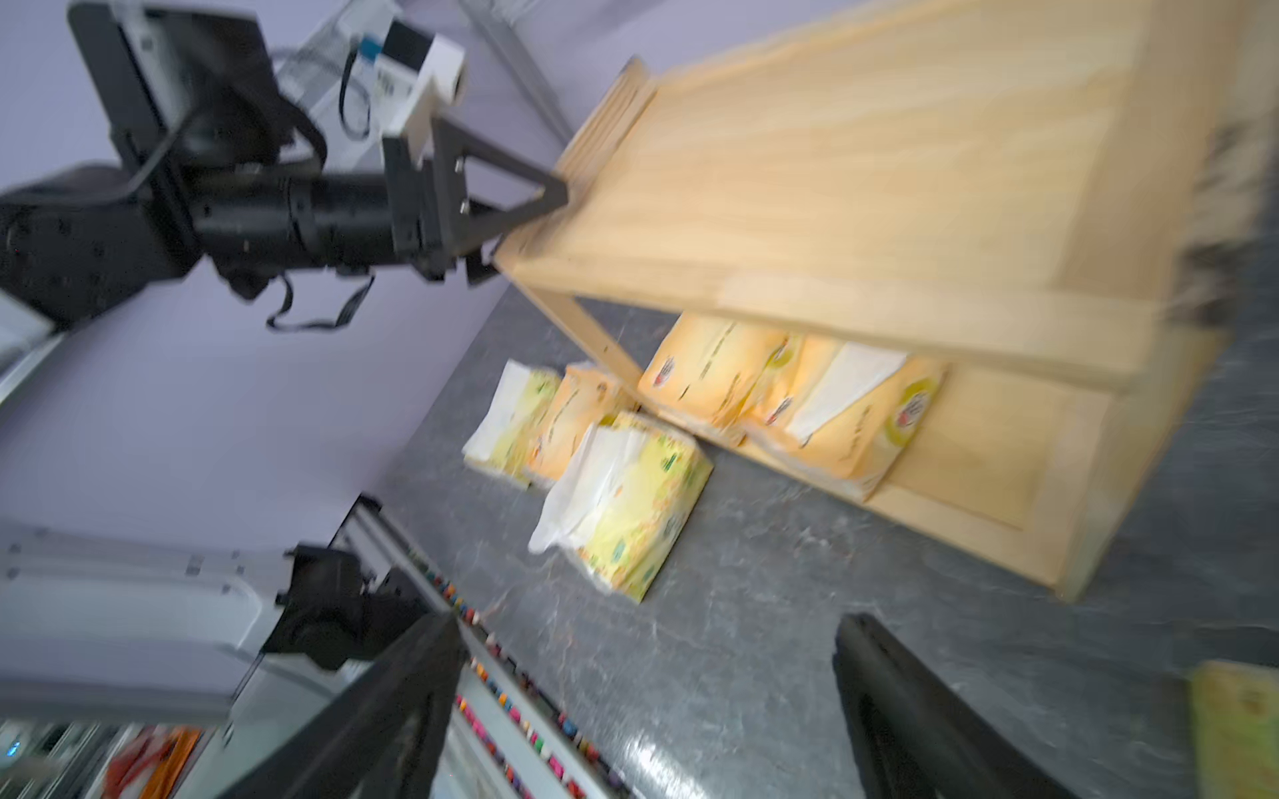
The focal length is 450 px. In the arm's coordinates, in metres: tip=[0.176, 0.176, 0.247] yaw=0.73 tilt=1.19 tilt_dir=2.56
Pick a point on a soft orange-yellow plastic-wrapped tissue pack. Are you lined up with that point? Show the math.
Soft orange-yellow plastic-wrapped tissue pack: pixel (713, 356)
Spot straight below the gripper: (862, 718)
Error right in the image ≈ -0.042 m
Error up in the image ≈ 0.226 m
Image right, in the arm's axes = (cos(yaw), sin(yaw)) = (cos(0.73), sin(0.73)) = (0.745, 0.667)
Image up, in the arm's axes = (-sin(yaw), cos(yaw)) = (-0.667, 0.745)
Move = error right × image right + error up × image up = -0.042 × (0.745, 0.667) + 0.226 × (-0.667, 0.745) = (-0.182, 0.140) m
New position = tip + move = (0.176, 0.176) + (-0.182, 0.140) = (-0.006, 0.316) m
Distance to move = √((-0.182)² + 0.140²) = 0.230 m
Lined up (within 0.02 m)? 0.230 ≥ 0.02, so no
